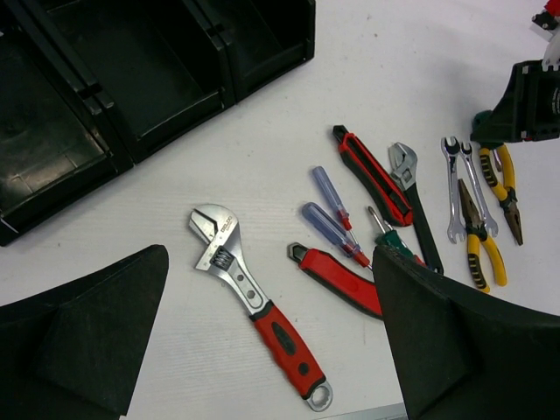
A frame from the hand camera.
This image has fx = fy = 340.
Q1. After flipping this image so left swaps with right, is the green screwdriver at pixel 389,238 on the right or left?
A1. left

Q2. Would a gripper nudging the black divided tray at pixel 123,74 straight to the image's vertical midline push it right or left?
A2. right

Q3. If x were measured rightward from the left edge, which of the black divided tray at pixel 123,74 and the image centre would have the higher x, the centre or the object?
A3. the centre

